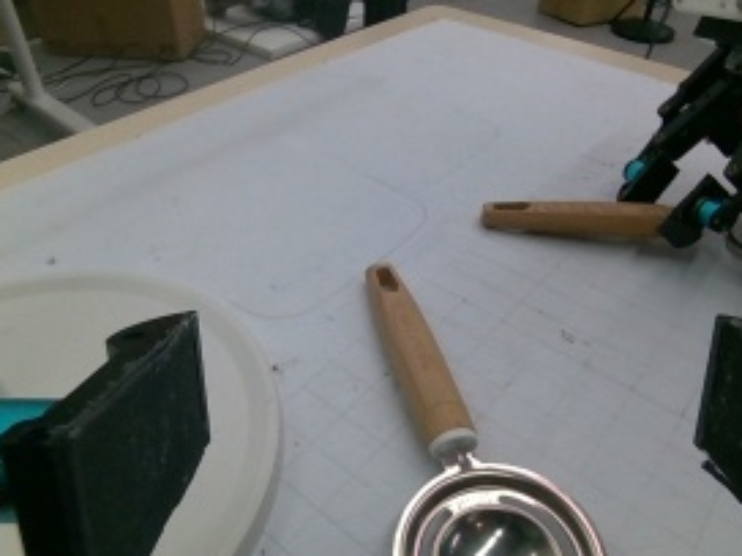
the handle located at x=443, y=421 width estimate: 2 centimeters
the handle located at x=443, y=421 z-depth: 24 centimeters
